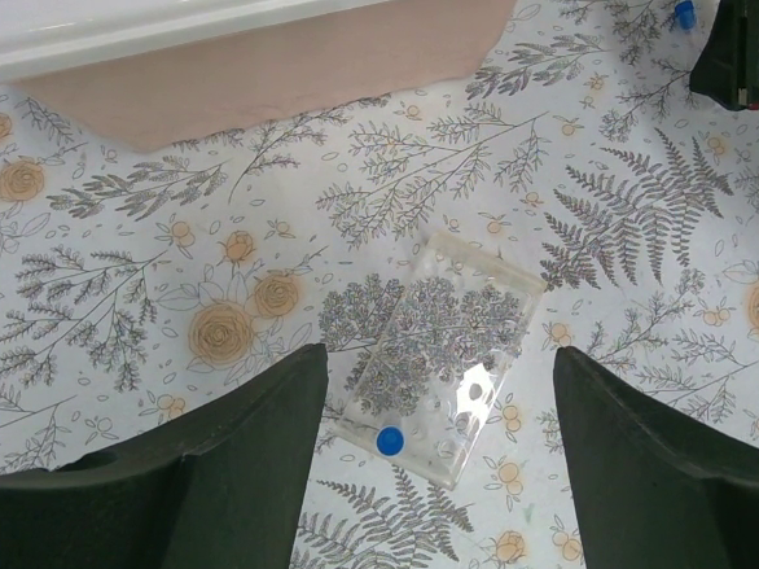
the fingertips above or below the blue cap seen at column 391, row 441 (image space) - Above.
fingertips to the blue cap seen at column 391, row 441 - 5.0 inches.
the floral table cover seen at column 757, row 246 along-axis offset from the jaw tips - 7.4 inches.
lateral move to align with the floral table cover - 8.5 inches right.
